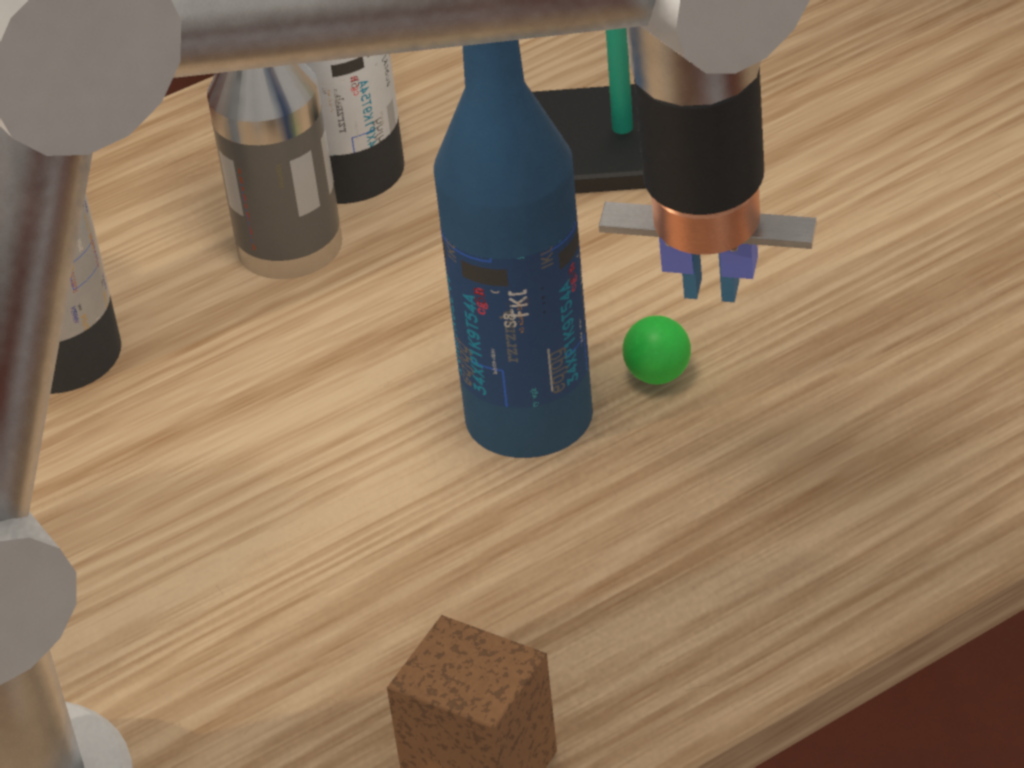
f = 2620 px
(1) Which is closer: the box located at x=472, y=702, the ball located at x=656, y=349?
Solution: the box
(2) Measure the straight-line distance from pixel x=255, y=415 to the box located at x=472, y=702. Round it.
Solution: 0.3 m
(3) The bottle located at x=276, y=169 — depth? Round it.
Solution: 1.6 m
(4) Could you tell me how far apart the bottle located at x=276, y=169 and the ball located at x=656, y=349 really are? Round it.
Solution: 0.3 m
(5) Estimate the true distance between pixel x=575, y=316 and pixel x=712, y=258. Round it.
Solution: 0.2 m
